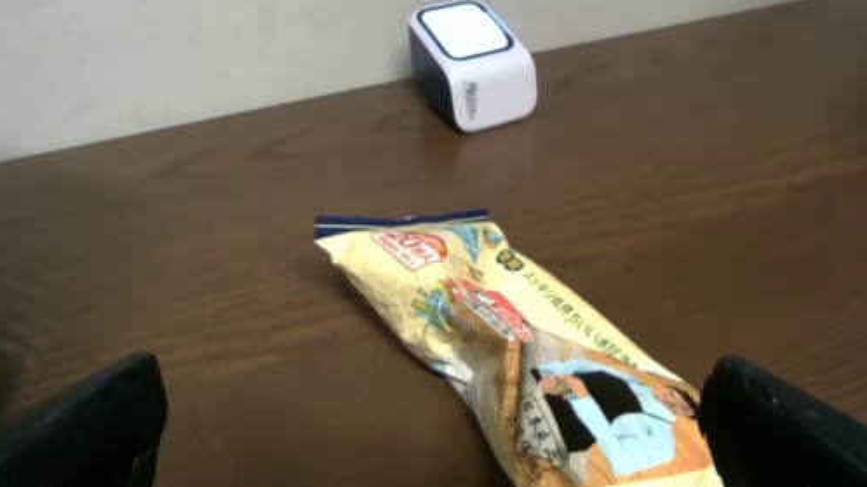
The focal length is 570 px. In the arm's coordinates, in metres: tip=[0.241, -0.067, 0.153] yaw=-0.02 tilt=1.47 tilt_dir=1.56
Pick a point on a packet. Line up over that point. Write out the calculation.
Packet: pixel (585, 411)
Where the gripper would land: below the image
Offset right in the image ≈ 0.052 m
Offset up in the image ≈ 0.067 m
Image right, in the arm's axes = (cos(yaw), sin(yaw)) = (cos(-0.02), sin(-0.02)) = (1.000, -0.020)
Image up, in the arm's axes = (-sin(yaw), cos(yaw)) = (0.020, 1.000)
Move = offset right · image right + offset up · image up = 0.052 · (1.000, -0.020) + 0.067 · (0.020, 1.000) = (0.053, 0.066) m
Target = tip + move = (0.241, -0.067) + (0.053, 0.066) = (0.294, -0.001) m
Length of the move = √(0.053² + 0.066²) = 0.085 m
Lined up before moving (within 0.02 m)? 0.085 ≥ 0.02, so no
